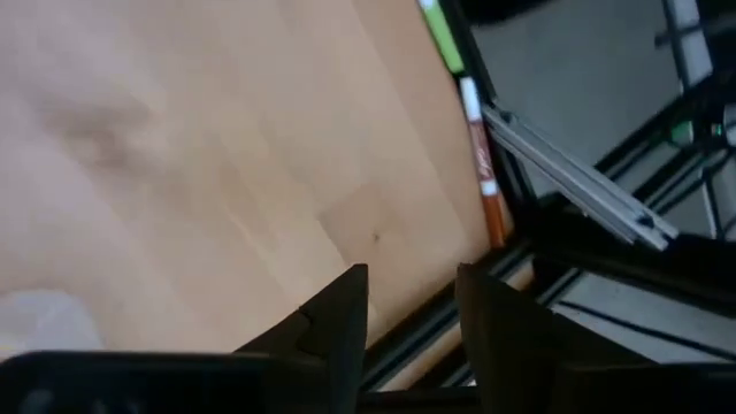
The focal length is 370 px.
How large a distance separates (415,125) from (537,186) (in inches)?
4.69

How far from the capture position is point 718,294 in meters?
0.188

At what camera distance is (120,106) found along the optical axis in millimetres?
198

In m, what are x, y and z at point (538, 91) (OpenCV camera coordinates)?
(0.137, -0.098, 0.304)

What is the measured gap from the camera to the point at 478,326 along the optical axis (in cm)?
8.4

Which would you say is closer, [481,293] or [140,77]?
[481,293]

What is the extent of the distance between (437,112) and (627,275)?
166mm

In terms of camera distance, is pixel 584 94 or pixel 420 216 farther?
pixel 584 94

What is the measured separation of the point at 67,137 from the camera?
19.1 cm

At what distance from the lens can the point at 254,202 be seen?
23.3cm

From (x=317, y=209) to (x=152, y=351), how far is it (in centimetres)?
13.1

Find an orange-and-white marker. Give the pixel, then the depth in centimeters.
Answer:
(483, 173), 29.9 centimeters

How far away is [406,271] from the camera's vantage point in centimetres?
28.6

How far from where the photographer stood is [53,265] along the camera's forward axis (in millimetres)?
197

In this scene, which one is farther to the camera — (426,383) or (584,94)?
(584,94)

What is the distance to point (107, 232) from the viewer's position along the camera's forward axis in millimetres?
204

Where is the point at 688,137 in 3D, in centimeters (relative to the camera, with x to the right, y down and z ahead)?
(31.6, -7.3, 36.7)

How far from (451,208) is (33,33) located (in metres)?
0.268
